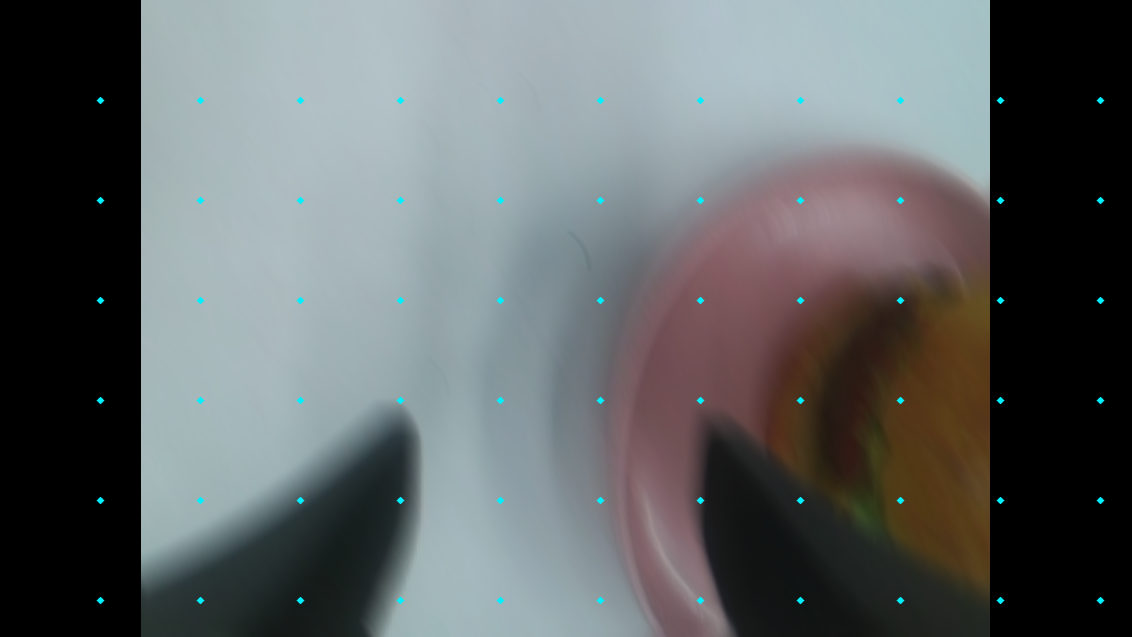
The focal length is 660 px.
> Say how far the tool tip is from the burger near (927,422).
12.4 centimetres
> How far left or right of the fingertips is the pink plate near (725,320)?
6.1 centimetres to the right
